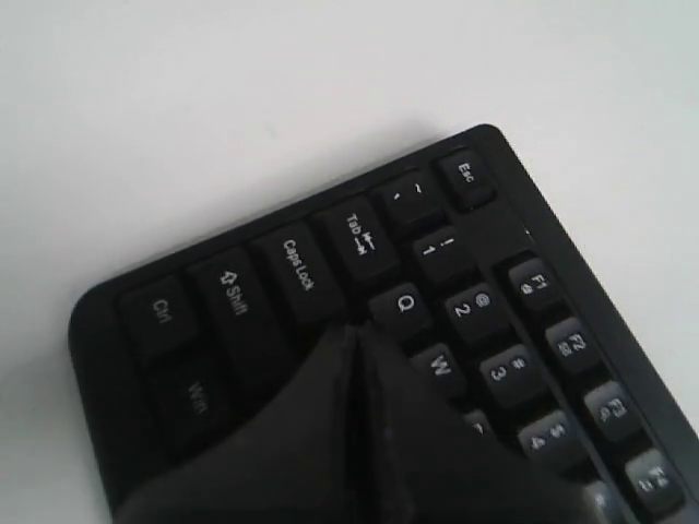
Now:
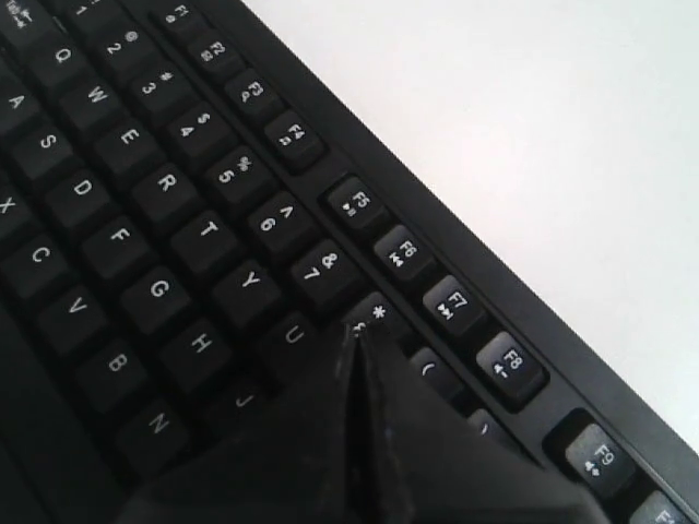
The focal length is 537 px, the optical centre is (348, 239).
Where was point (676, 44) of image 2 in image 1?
out of view
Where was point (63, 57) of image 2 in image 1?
[406, 307]
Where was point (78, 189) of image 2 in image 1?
hidden
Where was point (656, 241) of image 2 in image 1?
out of view
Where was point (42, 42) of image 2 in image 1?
[382, 279]
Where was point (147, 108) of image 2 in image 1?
[499, 404]
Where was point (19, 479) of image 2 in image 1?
out of view
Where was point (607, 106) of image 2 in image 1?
out of view
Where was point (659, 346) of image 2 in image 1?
out of view
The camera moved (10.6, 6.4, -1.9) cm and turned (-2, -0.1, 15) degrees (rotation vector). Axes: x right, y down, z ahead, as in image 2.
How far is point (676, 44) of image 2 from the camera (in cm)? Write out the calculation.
In image 1: out of view, so can't triangulate
Estimated depth ~ 18.7 cm
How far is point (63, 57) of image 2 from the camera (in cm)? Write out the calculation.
In image 1: (406, 307)
Lens distortion: small
Corrected for the turn = (406, 307) rotated by (2, 0.1, -15) degrees = (420, 271)
Parallax in x = 420 - 63 = 357 px
Pixels from centre = 420 - 348 = 72 px
Depth = (focal length * move right - pixels from centre * move ahead) / parallax = (537 * 10.6 - 72 * (-1.9)) / 357 = (5692.2 - (-136.8)) / 357 = 5829 / 357 = 16.3 cm
